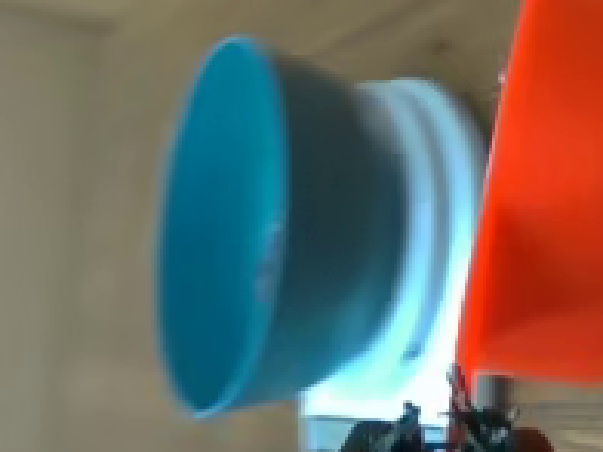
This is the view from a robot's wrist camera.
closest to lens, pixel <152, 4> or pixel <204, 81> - Pixel <204, 81>.
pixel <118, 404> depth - 949 mm.
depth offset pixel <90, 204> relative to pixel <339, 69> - 562 mm.
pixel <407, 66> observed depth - 521 mm.
